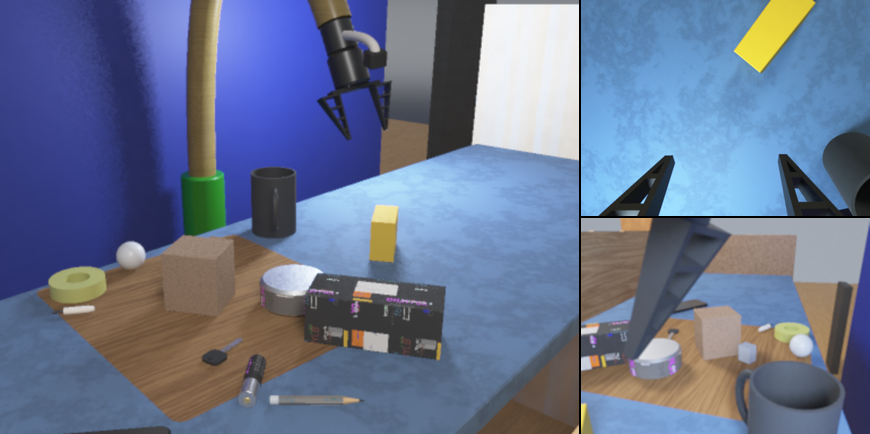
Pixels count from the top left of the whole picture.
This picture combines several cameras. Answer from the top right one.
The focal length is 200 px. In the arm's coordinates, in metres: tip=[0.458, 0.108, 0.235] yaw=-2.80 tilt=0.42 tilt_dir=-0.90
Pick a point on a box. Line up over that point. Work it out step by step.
Box: pixel (772, 31)
Spot straight below the gripper: (750, 112)
Error right in the image ≈ 0.028 m
Error up in the image ≈ 0.091 m
Image right, in the arm's axes = (cos(yaw), sin(yaw)) = (cos(-2.80), sin(-2.80)) = (-0.942, -0.335)
Image up, in the arm's axes = (-sin(yaw), cos(yaw)) = (0.335, -0.942)
Move = error right × image right + error up × image up = 0.028 × (-0.942, -0.335) + 0.091 × (0.335, -0.942) = (0.004, -0.095) m
Target = tip + move = (0.458, 0.108) + (0.004, -0.095) = (0.462, 0.013) m
Length of the move = √(0.004² + (-0.095)²) = 0.095 m
Lined up before the move (within 0.02 m)? 0.095 ≥ 0.02, so no
